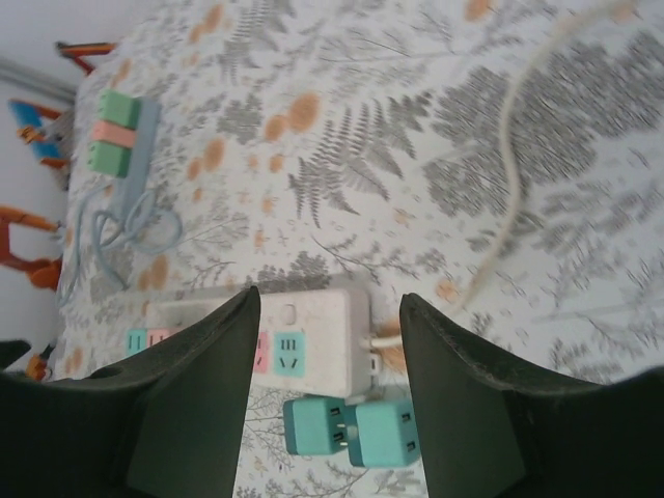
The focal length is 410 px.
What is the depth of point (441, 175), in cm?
29.5
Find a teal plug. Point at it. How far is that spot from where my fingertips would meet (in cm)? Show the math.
Where the fingertips would meet: pixel (329, 300), depth ≈ 14.9 cm
Teal plug: pixel (314, 425), depth ≈ 30.5 cm
Forward = object depth − fingertip depth = 30.5 − 14.9 = 15.6 cm
Right of the fingertips ≈ -1.3 cm
Down from the fingertips ≈ 11.5 cm
Distance = √(forward² + right² + down²) = √(15.6² + (-1.3)² + 11.5²) = 19.4 cm
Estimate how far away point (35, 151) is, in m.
0.838
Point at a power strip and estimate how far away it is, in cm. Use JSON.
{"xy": [314, 331], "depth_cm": 31.1}
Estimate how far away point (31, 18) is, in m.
0.708
